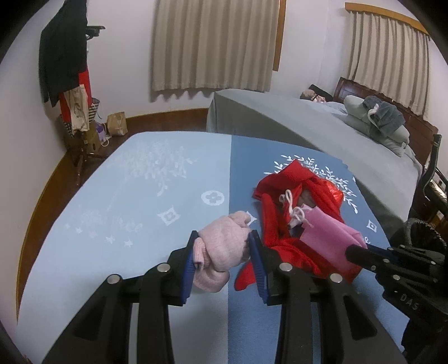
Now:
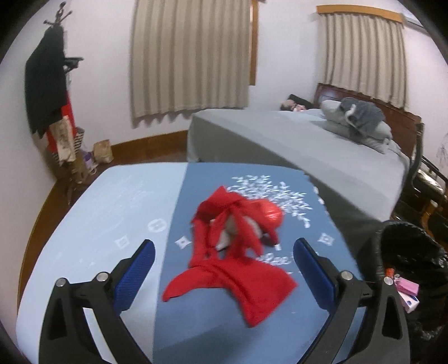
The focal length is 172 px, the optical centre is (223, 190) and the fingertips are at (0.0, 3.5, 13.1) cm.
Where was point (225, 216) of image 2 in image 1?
[300, 192]
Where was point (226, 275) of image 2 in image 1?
[307, 255]
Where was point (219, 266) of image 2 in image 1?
[299, 246]
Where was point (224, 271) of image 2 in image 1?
[305, 251]
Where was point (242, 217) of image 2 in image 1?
[319, 194]
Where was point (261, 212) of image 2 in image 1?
[329, 191]
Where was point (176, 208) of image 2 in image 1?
[231, 180]
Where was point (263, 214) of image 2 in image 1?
[331, 194]
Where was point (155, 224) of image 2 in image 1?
[210, 196]
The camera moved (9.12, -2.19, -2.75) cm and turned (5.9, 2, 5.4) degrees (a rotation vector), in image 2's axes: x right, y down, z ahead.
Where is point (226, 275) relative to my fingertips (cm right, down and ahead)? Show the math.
Match in image 1: (307, 255)
Lens distortion: too large to triangulate
Depth ~ 18.8 cm
Right of the camera ~ 0.4 cm
Down from the camera ~ 10.1 cm
Offset = (right, down, depth) - fingertips = (0.4, 10.1, 18.8) - (0.0, 3.5, 13.1) = (0.4, 6.6, 5.7) cm
If I closed now, would that point be between the fingertips? no
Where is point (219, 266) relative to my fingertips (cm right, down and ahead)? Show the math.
Match in image 1: (299, 246)
Lens distortion: too large to triangulate
Depth ~ 19.3 cm
Right of the camera ~ -0.5 cm
Down from the camera ~ 9.2 cm
Offset = (right, down, depth) - fingertips = (-0.5, 9.2, 19.3) - (0.0, 3.5, 13.1) = (-0.5, 5.7, 6.2) cm
If I closed now, would that point be between the fingertips? no
